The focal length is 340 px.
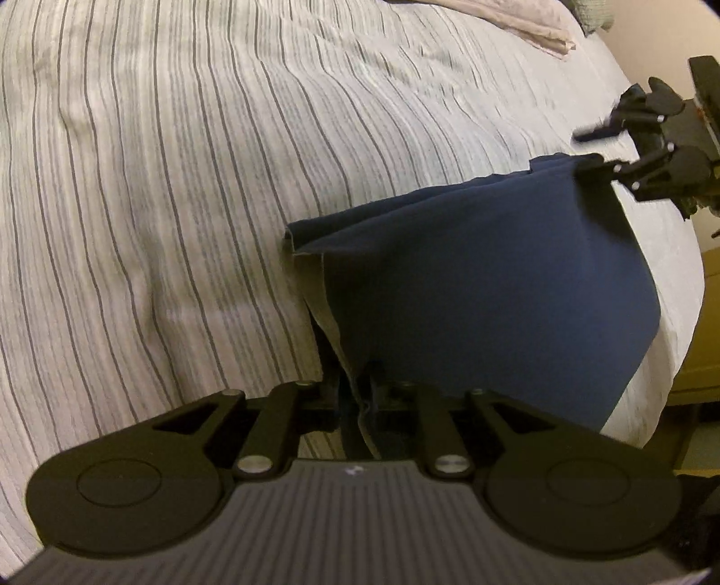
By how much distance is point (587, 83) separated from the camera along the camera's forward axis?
0.457 m

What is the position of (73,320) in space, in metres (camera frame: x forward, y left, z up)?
(0.114, 0.135, -0.015)

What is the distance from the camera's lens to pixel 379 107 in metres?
0.206

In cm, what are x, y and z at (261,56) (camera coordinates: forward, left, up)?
(17.2, 6.3, 15.4)

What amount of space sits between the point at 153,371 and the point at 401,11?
0.416 m

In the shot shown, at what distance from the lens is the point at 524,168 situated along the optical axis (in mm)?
273

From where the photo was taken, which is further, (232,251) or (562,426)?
(232,251)

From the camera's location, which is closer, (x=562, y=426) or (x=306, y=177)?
(x=562, y=426)

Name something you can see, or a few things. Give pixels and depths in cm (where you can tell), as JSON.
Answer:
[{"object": "folded beige cloth", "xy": [508, 22]}, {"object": "striped bed sheet", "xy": [157, 179], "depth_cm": 13.9}, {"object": "dark blue garment", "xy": [486, 288], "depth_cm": 18.2}]

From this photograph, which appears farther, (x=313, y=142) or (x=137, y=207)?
(x=313, y=142)

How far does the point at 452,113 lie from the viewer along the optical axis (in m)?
0.254

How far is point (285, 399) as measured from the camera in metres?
0.090

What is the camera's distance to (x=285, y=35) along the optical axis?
18.2 centimetres

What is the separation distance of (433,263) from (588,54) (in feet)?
2.820

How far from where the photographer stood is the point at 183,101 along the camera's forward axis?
14.4cm

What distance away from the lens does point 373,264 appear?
0.511 ft

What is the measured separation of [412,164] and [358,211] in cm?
6.7

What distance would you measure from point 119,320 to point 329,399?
0.106 m
